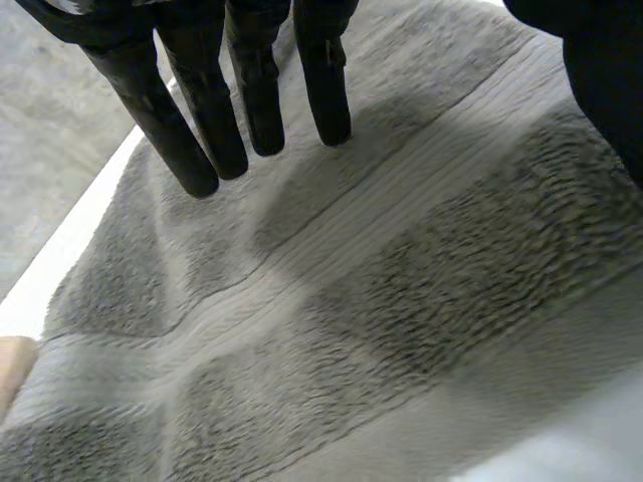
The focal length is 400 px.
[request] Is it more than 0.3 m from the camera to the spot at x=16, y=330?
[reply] Yep
